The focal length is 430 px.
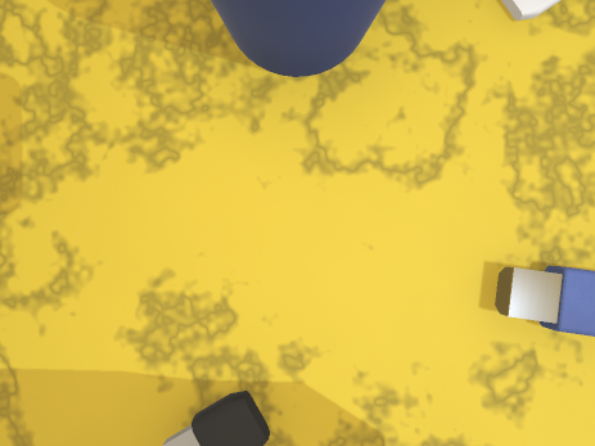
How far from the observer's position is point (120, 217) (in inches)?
6.62

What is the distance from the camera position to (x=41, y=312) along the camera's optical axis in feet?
0.544

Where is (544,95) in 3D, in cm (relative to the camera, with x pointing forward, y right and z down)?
(17.2, 9.7, -5.0)

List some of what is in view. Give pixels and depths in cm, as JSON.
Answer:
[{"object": "plug", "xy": [562, 298], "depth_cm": 15.5}]

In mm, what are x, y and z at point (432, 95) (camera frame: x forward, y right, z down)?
(172, 53, -50)

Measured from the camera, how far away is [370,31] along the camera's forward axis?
0.568 feet

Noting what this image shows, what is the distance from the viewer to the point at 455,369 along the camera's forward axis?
16.6 cm

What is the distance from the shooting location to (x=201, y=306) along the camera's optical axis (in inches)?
6.55

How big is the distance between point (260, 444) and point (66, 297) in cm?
9.3

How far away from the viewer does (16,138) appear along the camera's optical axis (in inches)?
6.68

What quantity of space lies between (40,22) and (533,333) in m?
0.230

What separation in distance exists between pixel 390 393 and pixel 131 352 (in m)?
0.101

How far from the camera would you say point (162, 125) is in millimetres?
170

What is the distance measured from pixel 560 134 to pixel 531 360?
8.9cm

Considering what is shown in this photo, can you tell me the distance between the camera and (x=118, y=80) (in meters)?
0.171
